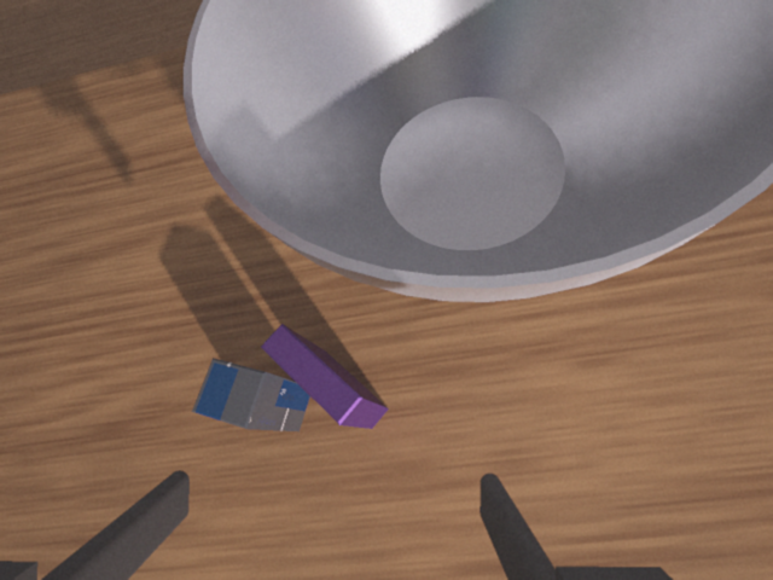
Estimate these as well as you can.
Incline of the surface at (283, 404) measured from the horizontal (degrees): 90
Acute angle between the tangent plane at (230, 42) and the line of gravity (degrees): 13
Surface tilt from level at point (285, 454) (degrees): 0
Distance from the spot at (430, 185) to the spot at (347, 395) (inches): 5.1
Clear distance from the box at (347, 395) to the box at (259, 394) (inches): 0.2
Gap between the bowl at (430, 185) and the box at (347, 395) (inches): 1.2
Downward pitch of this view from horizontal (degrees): 68
